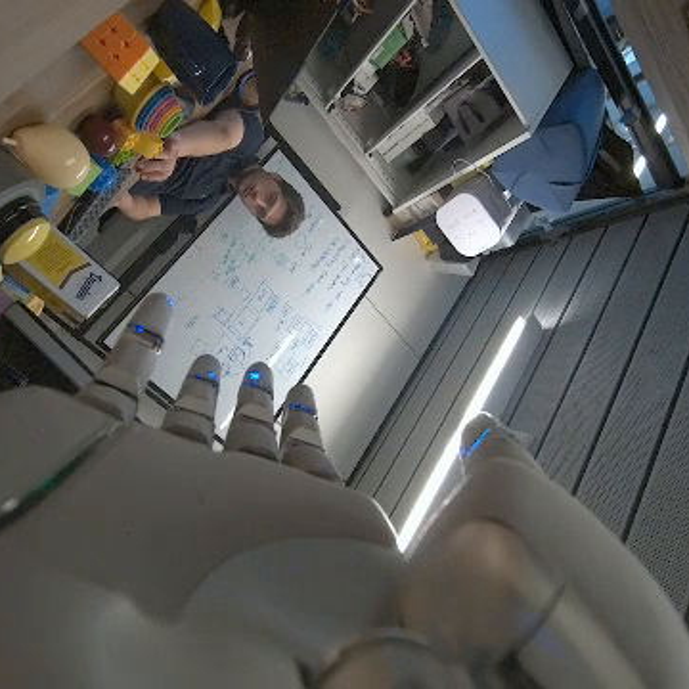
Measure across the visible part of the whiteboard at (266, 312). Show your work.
True span ≈ 73.4 cm
Edge pixels: (192, 245), (317, 357)
Span in pixels = √((317 − 192)² + (357 − 245)²) = 168 px
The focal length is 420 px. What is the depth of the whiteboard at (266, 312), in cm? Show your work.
Depth = focal length × true span / span in pixels = 420 × 73.4 / 168 = 183.5 cm
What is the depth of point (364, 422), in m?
2.442
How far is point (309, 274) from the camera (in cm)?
204.7
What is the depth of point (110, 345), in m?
1.672
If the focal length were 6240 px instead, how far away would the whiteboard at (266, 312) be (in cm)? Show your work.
Depth = focal length × true span / span in pixels = 6240 × 73.4 / 168 = 2726.3 cm
